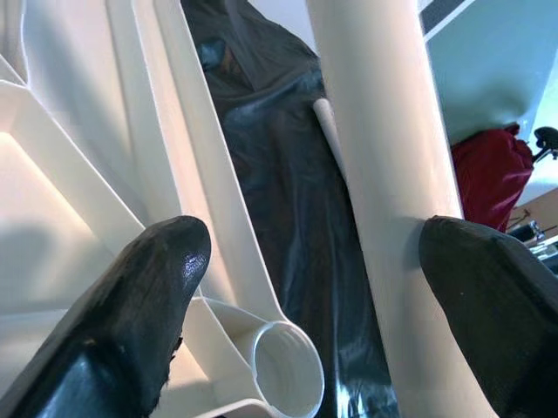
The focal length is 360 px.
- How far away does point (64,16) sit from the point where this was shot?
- 8.5 inches
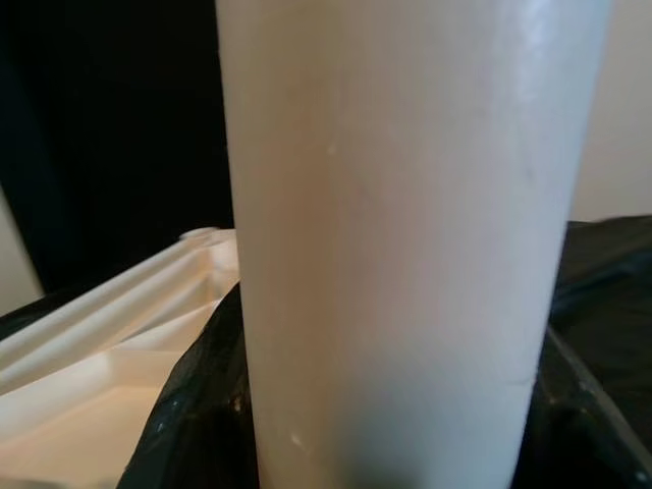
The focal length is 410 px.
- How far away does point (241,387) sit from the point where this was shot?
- 2.4 inches
